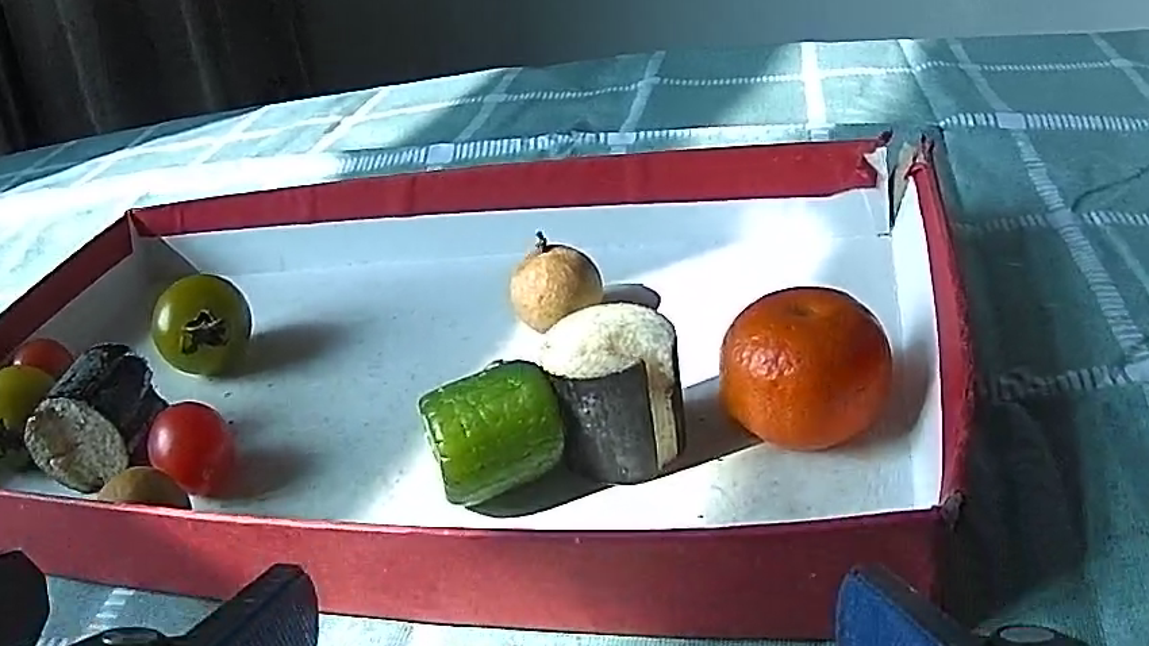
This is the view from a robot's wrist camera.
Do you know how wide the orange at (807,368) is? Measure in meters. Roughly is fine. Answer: 0.04 m
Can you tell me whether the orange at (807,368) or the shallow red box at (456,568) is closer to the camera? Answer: the shallow red box
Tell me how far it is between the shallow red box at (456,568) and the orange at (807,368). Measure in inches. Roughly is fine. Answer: 4 in
